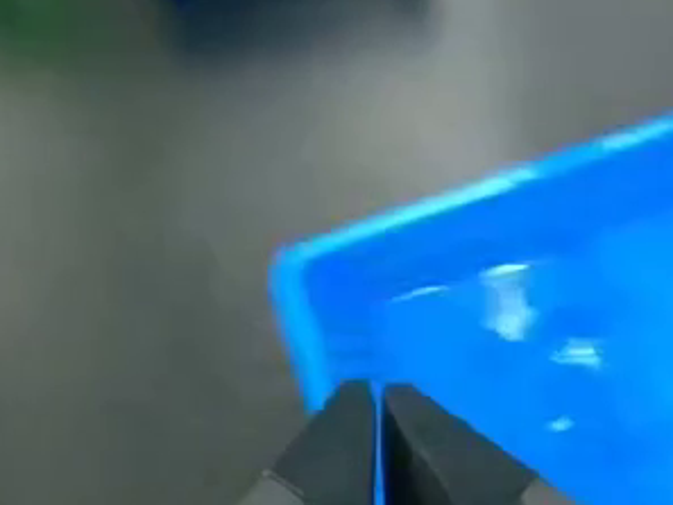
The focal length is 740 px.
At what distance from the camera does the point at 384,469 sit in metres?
0.09

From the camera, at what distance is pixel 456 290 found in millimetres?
228

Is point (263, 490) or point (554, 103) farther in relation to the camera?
point (554, 103)

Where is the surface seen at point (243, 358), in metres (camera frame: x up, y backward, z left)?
(-0.035, -0.237, 0.030)

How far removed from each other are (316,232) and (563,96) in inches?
3.51

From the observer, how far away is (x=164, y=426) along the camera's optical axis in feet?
0.78

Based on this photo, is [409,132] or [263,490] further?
[409,132]

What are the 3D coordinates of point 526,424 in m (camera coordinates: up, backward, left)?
(-0.052, -0.220, -0.057)

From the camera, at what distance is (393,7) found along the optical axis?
248mm

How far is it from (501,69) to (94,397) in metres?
0.17

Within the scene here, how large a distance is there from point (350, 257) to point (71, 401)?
0.12 m

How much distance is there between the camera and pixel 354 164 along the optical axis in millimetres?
242

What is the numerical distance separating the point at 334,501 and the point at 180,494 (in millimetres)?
183

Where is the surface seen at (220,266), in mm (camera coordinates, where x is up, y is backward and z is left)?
(-5, -243, 38)

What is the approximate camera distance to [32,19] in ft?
0.87

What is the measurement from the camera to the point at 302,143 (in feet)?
0.81

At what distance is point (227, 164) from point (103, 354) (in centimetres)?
7.7

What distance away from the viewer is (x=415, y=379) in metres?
0.23

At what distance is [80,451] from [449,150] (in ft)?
0.52

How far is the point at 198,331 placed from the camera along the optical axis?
0.24 meters
